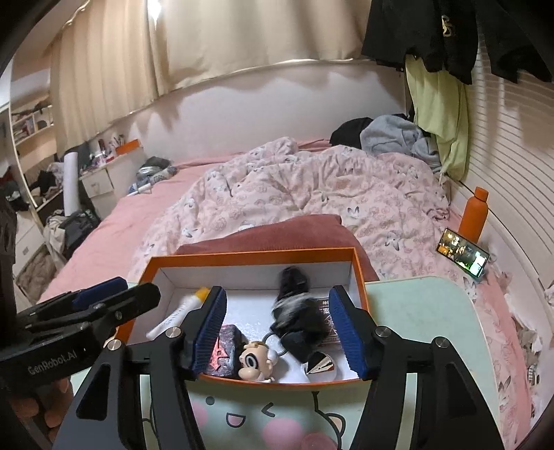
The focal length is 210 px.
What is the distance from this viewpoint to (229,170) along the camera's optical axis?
0.990 m

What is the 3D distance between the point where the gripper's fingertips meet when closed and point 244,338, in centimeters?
11.6

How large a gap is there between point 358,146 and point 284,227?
88.0cm

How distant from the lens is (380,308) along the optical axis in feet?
0.714

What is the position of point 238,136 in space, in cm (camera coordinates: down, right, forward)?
(-62.7, -24.6, 123.3)

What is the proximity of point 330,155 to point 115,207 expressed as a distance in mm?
1345

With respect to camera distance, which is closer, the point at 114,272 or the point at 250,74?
the point at 114,272

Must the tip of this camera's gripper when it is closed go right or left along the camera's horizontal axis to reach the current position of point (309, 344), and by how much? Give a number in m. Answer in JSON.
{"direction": "right", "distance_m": 0.027}

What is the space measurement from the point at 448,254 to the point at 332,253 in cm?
45.2

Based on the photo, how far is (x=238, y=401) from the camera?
16.1 cm

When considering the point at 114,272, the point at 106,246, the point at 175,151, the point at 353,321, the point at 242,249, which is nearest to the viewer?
the point at 353,321

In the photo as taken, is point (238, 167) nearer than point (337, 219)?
No

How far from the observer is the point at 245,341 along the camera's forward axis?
0.204m

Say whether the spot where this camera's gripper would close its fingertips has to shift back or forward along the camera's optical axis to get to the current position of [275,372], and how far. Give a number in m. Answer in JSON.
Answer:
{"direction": "forward", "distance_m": 0.054}

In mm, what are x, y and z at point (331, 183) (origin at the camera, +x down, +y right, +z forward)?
(-194, 204, 773)

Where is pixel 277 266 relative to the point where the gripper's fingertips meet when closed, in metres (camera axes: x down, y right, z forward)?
(-0.003, -0.001, 0.099)

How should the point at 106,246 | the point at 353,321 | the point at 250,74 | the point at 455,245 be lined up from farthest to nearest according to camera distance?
1. the point at 250,74
2. the point at 106,246
3. the point at 455,245
4. the point at 353,321

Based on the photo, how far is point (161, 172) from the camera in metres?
1.284

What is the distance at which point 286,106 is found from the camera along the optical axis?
108.3cm

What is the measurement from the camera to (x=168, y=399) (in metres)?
0.042

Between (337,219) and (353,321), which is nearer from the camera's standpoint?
(353,321)

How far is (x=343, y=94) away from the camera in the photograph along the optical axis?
3.213 ft

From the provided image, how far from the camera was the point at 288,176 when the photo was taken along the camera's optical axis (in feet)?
2.579

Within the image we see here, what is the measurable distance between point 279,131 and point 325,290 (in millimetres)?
1168

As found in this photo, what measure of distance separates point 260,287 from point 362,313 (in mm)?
179

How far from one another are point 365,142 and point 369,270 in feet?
2.911

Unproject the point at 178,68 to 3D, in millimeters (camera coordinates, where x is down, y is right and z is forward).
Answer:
(-1079, -639, 949)
